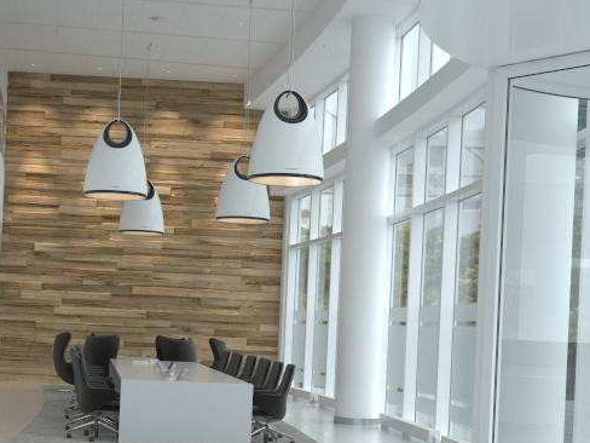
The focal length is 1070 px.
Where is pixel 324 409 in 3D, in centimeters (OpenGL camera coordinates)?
(53, -331, -1888)

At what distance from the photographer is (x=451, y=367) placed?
45.8 ft

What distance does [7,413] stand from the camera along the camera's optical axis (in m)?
14.9

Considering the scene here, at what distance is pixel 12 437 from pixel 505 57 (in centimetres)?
751

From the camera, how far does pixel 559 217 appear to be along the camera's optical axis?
683 cm

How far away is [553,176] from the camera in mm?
6888

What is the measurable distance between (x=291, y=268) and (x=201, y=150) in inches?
127

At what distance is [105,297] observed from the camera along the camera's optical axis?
23.0m

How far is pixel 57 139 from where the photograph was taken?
2310 centimetres

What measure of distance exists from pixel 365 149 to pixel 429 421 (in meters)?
4.24

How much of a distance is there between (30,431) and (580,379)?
775cm

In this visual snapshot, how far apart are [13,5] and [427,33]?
13342mm

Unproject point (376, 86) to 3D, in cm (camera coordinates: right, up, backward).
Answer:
(119, 200, -1656)

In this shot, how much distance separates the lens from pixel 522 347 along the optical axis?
22.6 ft

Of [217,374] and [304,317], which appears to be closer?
[217,374]

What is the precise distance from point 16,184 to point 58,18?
5047 millimetres

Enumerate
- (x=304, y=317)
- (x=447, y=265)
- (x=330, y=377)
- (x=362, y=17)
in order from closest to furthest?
1. (x=447, y=265)
2. (x=362, y=17)
3. (x=330, y=377)
4. (x=304, y=317)

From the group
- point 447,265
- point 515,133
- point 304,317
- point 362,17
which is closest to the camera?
point 515,133

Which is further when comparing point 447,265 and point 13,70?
point 13,70

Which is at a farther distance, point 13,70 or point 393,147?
point 13,70

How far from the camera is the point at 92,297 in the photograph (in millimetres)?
22904

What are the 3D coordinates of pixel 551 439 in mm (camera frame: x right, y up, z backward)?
(1562, -1338, -6679)

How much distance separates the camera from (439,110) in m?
14.4
